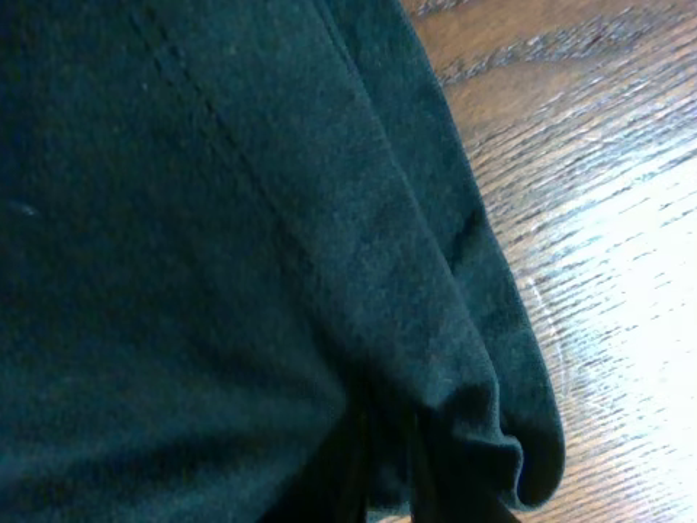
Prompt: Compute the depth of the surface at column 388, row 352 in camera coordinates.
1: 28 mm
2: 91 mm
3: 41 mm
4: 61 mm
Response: 2

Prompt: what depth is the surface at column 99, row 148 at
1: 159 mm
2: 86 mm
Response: 2

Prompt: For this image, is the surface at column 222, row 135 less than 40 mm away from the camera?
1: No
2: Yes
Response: 1

